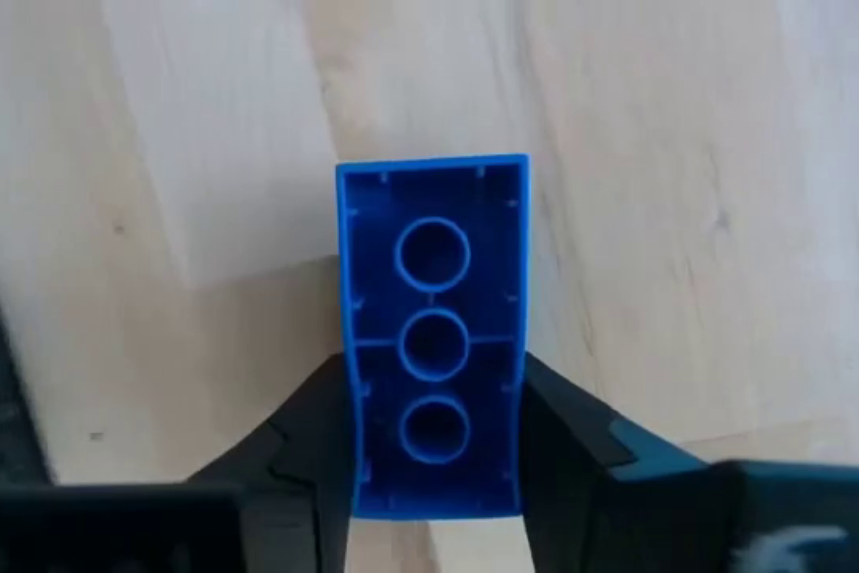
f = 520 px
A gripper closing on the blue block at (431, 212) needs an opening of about 2.9cm.
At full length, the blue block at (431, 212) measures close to 5.9cm.
